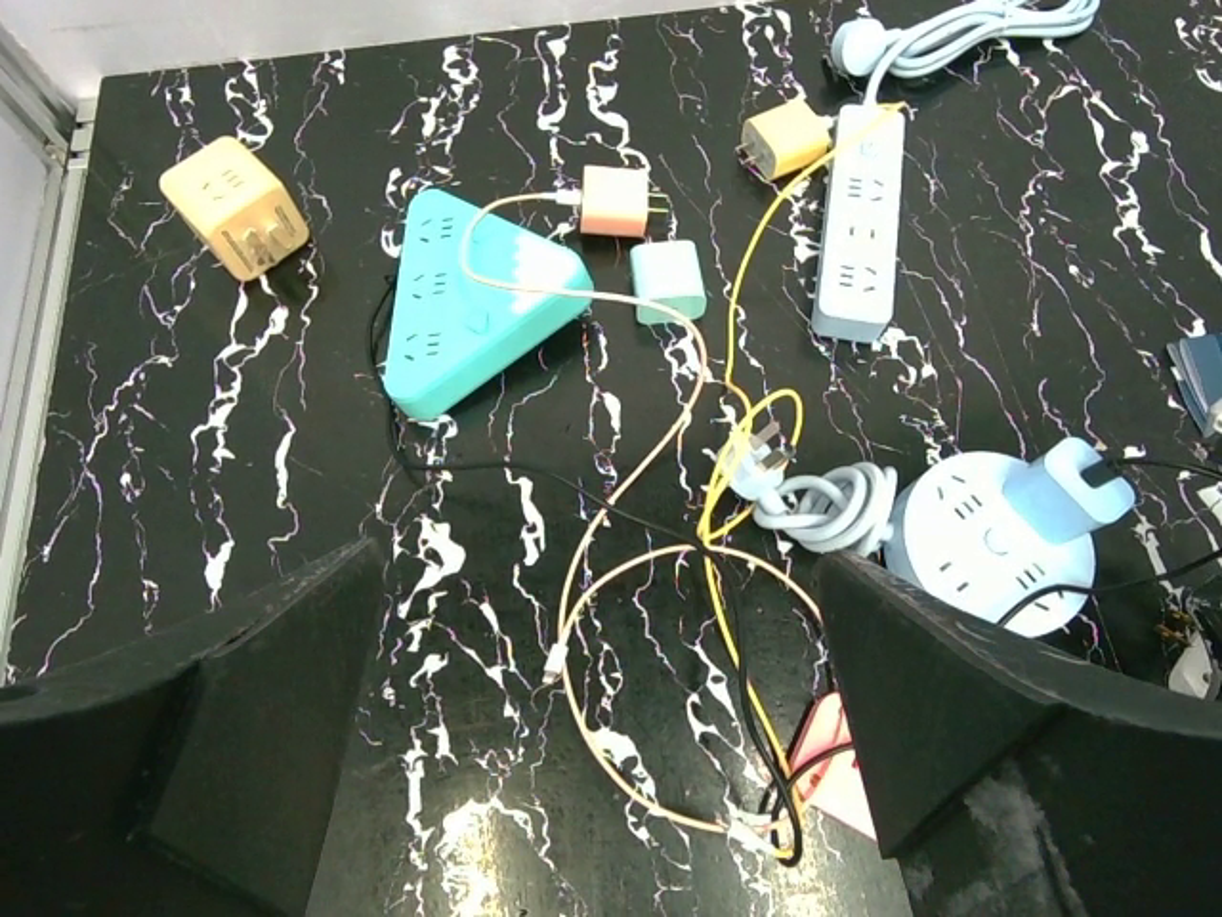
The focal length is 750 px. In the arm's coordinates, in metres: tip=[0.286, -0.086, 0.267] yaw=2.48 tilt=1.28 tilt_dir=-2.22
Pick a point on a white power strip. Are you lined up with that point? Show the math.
White power strip: pixel (854, 295)
Going straight down, the gripper lands at: (614, 701)
Error right in the picture ≈ 0.141 m
Error up in the picture ≈ 0.231 m
Picture right, in the arm's axes = (cos(yaw), sin(yaw)) = (cos(2.48), sin(2.48)) = (-0.789, 0.614)
Picture up, in the arm's axes = (-sin(yaw), cos(yaw)) = (-0.614, -0.789)
Move = error right · picture right + error up · picture up = 0.141 · (-0.789, 0.614) + 0.231 · (-0.614, -0.789) = (-0.253, -0.096) m
Goal = tip + move = (0.286, -0.086) + (-0.253, -0.096) = (0.033, -0.182) m
Distance to move = √((-0.253)² + (-0.096)²) = 0.271 m
Lined up (within 0.02 m)? 0.271 ≥ 0.02, so no
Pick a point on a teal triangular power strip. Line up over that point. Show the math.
Teal triangular power strip: pixel (461, 329)
Going straight down, the gripper lands at: (614, 701)
Error right in the picture ≈ -0.091 m
Error up in the picture ≈ 0.198 m
Picture right, in the arm's axes = (cos(yaw), sin(yaw)) = (cos(2.48), sin(2.48)) = (-0.789, 0.614)
Picture up, in the arm's axes = (-sin(yaw), cos(yaw)) = (-0.614, -0.789)
Move = error right · picture right + error up · picture up = -0.091 · (-0.789, 0.614) + 0.198 · (-0.614, -0.789) = (-0.050, -0.212) m
Goal = tip + move = (0.286, -0.086) + (-0.050, -0.212) = (0.236, -0.298) m
Distance to move = √((-0.050)² + (-0.212)²) = 0.218 m
Lined up before the move (within 0.02 m)? 0.218 ≥ 0.02, so no
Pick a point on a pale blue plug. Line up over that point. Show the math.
Pale blue plug: pixel (1045, 491)
Going straight down, the gripper lands at: (614, 701)
Error right in the picture ≈ 0.211 m
Error up in the picture ≈ 0.094 m
Picture right, in the arm's axes = (cos(yaw), sin(yaw)) = (cos(2.48), sin(2.48)) = (-0.789, 0.614)
Picture up, in the arm's axes = (-sin(yaw), cos(yaw)) = (-0.614, -0.789)
Move = error right · picture right + error up · picture up = 0.211 · (-0.789, 0.614) + 0.094 · (-0.614, -0.789) = (-0.224, 0.055) m
Goal = tip + move = (0.286, -0.086) + (-0.224, 0.055) = (0.062, -0.031) m
Distance to move = √((-0.224)² + 0.055²) = 0.231 m
Lined up before the move (within 0.02 m)? 0.231 ≥ 0.02, so no
